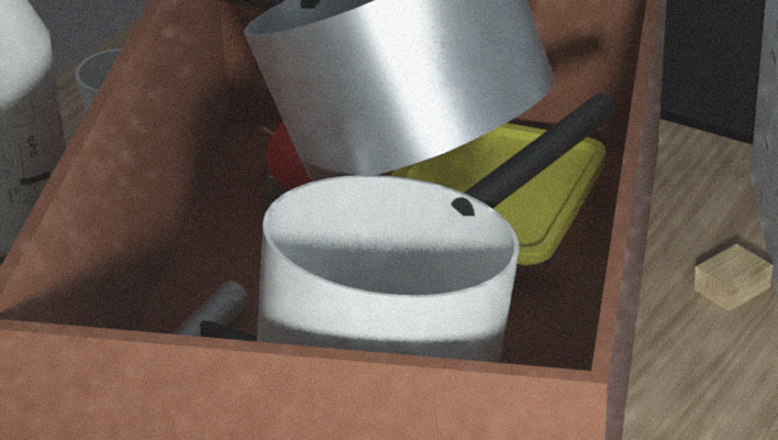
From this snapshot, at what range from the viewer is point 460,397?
1.25 meters

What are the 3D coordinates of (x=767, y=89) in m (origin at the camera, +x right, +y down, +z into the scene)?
(0.311, -0.107, 1.688)

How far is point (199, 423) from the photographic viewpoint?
1.30m

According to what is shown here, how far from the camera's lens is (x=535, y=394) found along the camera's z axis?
123.7 centimetres

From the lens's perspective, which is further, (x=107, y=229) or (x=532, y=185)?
(x=532, y=185)

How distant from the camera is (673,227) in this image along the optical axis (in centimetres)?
173.2

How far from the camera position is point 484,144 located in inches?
70.28

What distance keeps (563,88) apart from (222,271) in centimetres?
34.7

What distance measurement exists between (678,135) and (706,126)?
68 mm

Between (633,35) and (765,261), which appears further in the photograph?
(633,35)

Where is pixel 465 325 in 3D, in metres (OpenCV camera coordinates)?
(0.049, 0.068, 1.314)

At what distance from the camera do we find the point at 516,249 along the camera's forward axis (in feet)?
4.45

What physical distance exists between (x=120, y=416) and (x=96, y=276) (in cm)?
22.6

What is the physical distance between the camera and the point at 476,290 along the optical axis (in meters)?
1.30

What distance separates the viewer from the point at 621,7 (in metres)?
1.75

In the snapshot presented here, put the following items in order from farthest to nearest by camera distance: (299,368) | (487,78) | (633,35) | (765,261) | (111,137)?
(633,35)
(765,261)
(111,137)
(487,78)
(299,368)

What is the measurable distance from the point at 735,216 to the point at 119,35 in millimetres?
653

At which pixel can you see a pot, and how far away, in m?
(403, 257), 1.457 m
